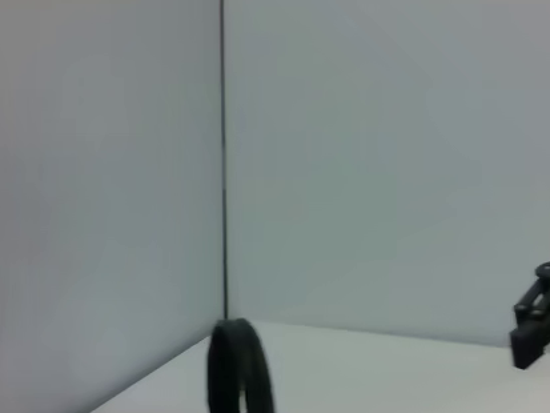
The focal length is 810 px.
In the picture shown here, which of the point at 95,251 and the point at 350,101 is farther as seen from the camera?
the point at 350,101

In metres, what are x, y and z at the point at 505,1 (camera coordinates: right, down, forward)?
(0.216, -0.192, 0.800)

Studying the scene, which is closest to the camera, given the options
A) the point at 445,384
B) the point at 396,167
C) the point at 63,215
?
the point at 63,215

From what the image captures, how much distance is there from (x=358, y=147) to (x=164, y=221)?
0.731 feet

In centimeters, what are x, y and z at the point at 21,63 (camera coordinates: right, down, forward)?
(-18.7, -10.6, 59.5)

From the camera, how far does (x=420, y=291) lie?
2.886 feet

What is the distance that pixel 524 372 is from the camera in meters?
0.776

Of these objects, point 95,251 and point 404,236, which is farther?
point 404,236

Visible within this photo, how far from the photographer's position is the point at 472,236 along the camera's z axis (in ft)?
2.785

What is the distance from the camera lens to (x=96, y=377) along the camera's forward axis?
71.5 cm

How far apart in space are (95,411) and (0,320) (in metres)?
0.150

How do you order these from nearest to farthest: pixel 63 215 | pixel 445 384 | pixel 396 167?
pixel 63 215
pixel 445 384
pixel 396 167

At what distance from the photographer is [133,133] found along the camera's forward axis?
74.4cm

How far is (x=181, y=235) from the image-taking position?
2.773 ft

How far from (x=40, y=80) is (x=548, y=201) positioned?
49.6cm

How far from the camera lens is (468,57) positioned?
2.687 ft

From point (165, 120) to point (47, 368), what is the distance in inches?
10.84

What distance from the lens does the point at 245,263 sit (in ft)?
3.104

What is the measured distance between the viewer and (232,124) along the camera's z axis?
0.917m

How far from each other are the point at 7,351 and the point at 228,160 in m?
0.394

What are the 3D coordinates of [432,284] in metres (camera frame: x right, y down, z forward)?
(0.166, 0.083, 0.873)

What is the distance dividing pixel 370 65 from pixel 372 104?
39 mm

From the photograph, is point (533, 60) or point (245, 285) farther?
point (245, 285)
